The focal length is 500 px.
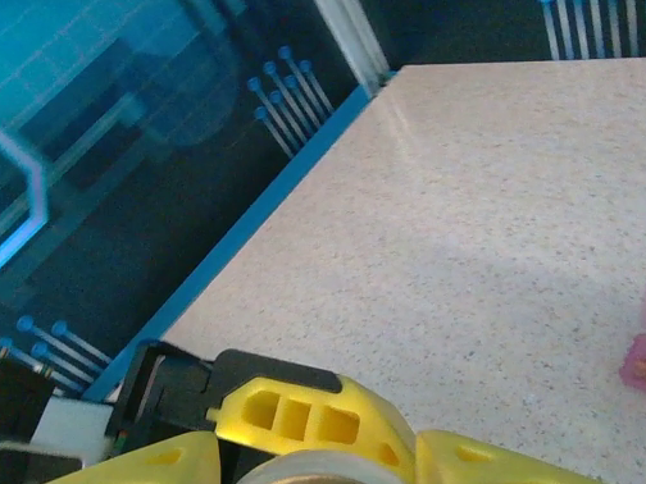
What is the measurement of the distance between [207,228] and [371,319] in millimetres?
357

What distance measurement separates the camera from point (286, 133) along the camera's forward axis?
828 mm

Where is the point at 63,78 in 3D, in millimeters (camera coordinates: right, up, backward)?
(-312, 196, -604)

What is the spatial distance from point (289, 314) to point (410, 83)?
0.429 meters

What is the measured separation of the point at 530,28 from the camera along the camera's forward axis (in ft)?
2.123

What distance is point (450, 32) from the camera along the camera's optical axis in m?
0.738

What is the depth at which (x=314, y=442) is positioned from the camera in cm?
13.5

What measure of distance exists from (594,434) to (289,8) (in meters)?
0.697

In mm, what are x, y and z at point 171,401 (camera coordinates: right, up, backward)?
(-46, -49, -149)

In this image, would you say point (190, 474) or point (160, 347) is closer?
point (190, 474)

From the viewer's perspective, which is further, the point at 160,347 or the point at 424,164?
the point at 424,164

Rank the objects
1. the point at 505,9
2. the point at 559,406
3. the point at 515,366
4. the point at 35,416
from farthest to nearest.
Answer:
the point at 505,9, the point at 515,366, the point at 559,406, the point at 35,416

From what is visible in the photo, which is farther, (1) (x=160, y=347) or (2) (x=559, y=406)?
(2) (x=559, y=406)

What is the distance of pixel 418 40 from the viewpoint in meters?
0.790

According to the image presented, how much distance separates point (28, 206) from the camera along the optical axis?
0.607 m

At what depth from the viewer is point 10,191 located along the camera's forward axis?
592mm

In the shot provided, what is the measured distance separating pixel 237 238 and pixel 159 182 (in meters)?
0.141

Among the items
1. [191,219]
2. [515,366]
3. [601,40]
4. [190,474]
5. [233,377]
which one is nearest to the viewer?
[190,474]

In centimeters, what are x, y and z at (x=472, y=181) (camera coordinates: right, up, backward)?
(17.0, 6.9, -58.2)

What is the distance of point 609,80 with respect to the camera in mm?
581

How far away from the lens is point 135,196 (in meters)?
0.689

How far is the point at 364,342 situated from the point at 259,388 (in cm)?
36.9

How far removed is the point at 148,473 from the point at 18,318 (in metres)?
0.666
